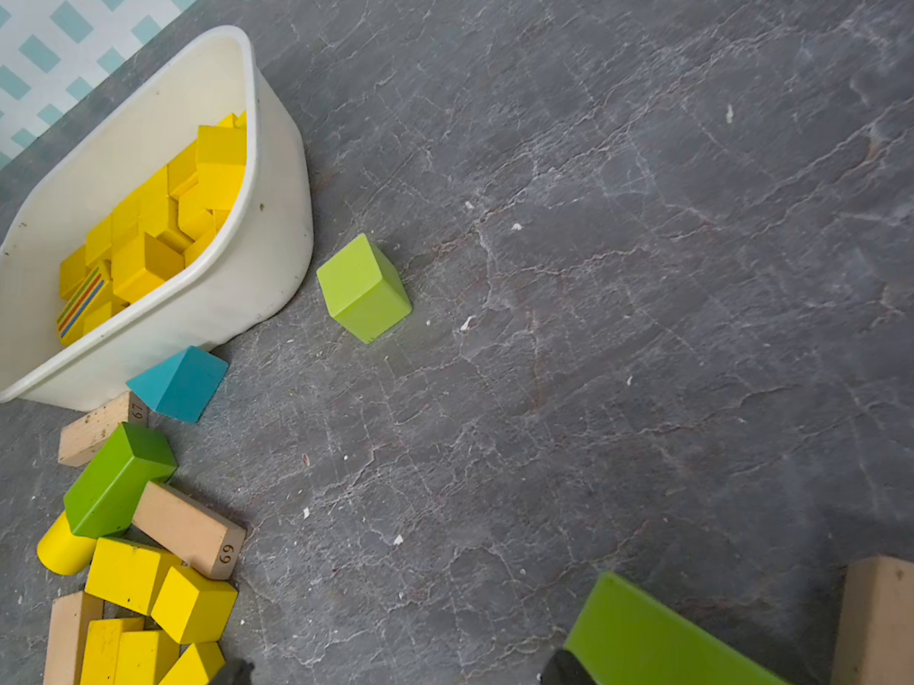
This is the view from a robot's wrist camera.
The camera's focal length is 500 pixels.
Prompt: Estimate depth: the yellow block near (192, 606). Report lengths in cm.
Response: 23.2 cm

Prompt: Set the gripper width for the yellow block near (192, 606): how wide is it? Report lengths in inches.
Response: 1.4 in

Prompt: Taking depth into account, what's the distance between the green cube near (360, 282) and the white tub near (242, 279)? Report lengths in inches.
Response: 2.7 in

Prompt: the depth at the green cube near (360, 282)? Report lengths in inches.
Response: 8.9 in

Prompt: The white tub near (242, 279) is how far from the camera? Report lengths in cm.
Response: 25.4 cm

